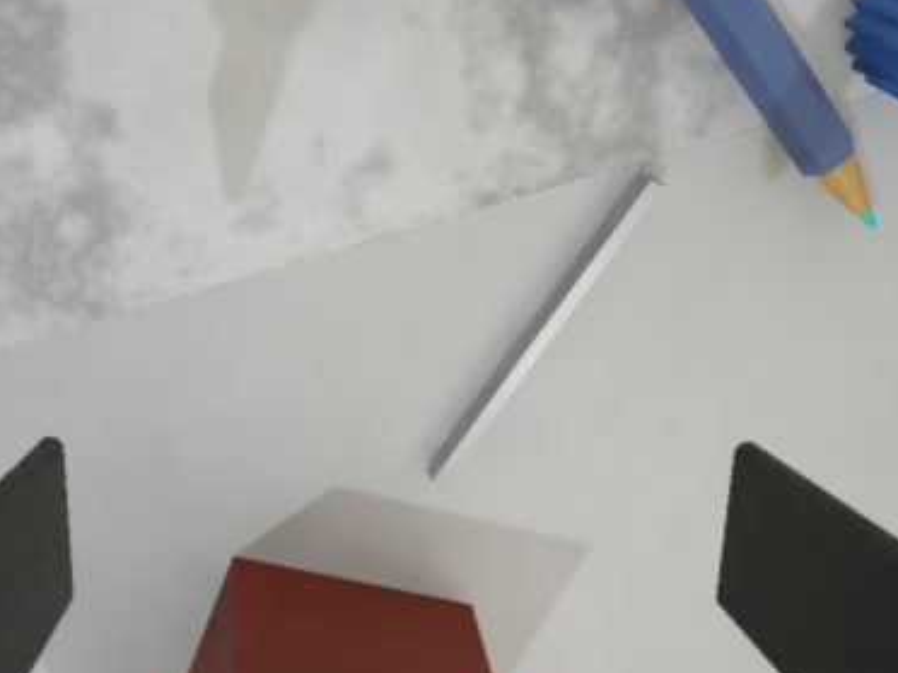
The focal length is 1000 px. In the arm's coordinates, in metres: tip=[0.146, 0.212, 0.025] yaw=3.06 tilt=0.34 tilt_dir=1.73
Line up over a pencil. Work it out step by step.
Pencil: pixel (737, 20)
Spot straight below the gripper: (345, 281)
Gap right in the picture ~ 0.062 m
Gap up in the picture ~ 0.050 m
Picture right, in the arm's axes = (cos(yaw), sin(yaw)) = (cos(3.06), sin(3.06)) = (-0.997, 0.082)
Picture up, in the arm's axes = (-sin(yaw), cos(yaw)) = (-0.082, -0.997)
Move = gap right * picture right + gap up * picture up = 0.062 * (-0.997, 0.082) + 0.050 * (-0.082, -0.997) = (-0.066, -0.045) m
Target = tip + move = (0.146, 0.212) + (-0.066, -0.045) = (0.080, 0.167) m
Distance to move = sqrt((-0.066)**2 + (-0.045)**2) = 0.080 m
Lined up to begin with (within 0.02 m)? 0.080 >= 0.02, so no
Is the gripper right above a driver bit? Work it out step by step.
Driver bit: pixel (546, 324)
Spot straight below the gripper: (345, 281)
Gap right in the picture ~ 0.039 m
Gap up in the picture ~ -0.008 m
Picture right, in the arm's axes = (cos(yaw), sin(yaw)) = (cos(3.06), sin(3.06)) = (-0.997, 0.082)
Picture up, in the arm's axes = (-sin(yaw), cos(yaw)) = (-0.082, -0.997)
Move = gap right * picture right + gap up * picture up = 0.039 * (-0.997, 0.082) + (-0.008) * (-0.082, -0.997) = (-0.038, 0.011) m
Target = tip + move = (0.146, 0.212) + (-0.038, 0.011) = (0.108, 0.223) m
Distance to move = sqrt((-0.038)**2 + 0.011**2) = 0.040 m
Lined up (within 0.02 m)? 0.040 >= 0.02, so no
